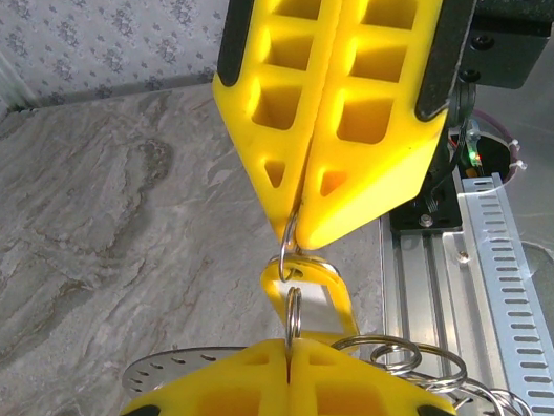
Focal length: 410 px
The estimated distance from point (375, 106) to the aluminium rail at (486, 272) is 34.7 cm.
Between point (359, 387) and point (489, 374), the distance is 30.9 cm.
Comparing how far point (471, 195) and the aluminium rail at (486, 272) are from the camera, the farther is point (471, 195).
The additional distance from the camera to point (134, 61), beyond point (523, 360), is 46.6 cm.
